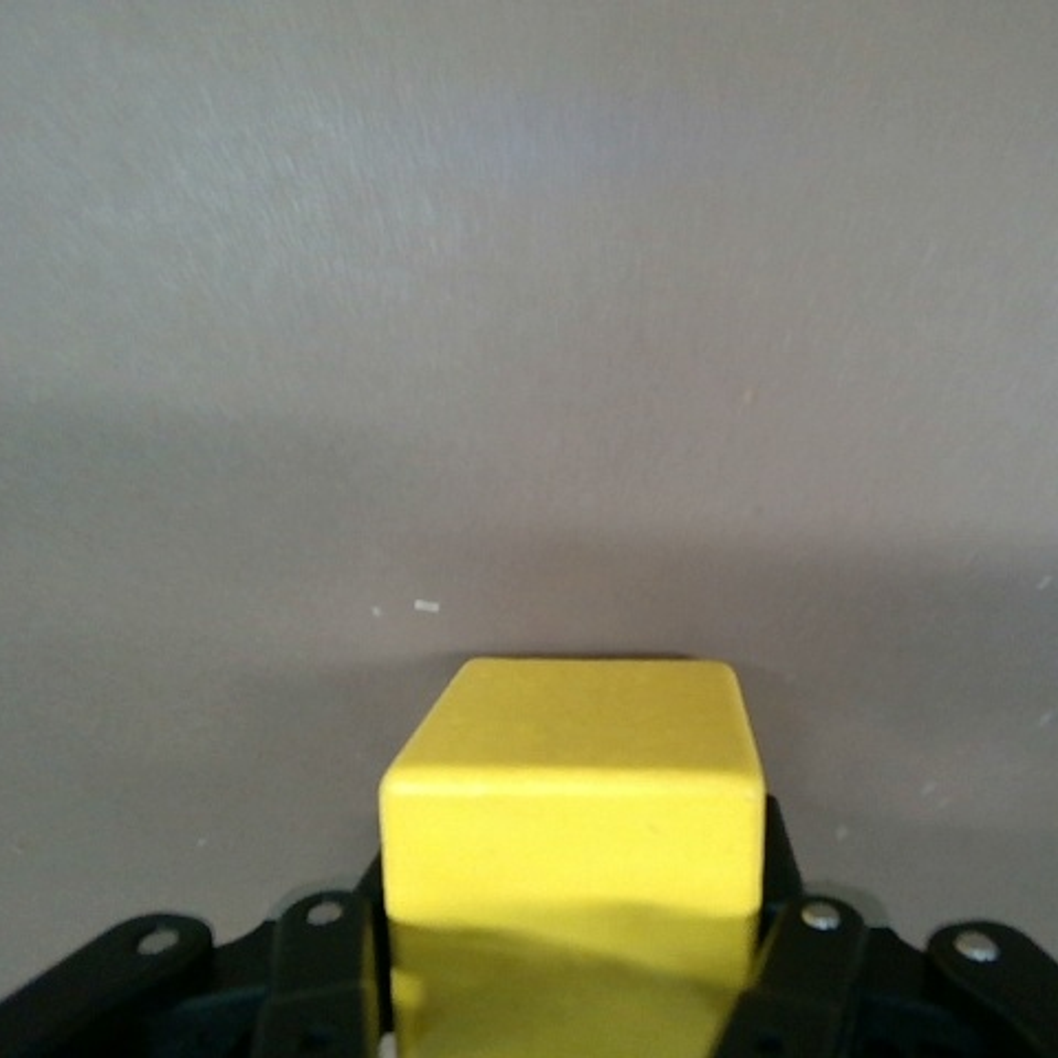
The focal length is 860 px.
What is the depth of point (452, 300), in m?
0.151
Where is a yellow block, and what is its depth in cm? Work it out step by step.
Location: (571, 805)
Endpoints: (383, 856), (760, 860)
Size in the image = √((760 − 383)² + (860 − 856)²) = 377 px
Actual size ≈ 4.9 cm
Distance = focal length × actual size ÷ size in the image = 860 × 4.9 ÷ 377 = 11.2 cm
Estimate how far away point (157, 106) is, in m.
0.145
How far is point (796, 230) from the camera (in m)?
0.151
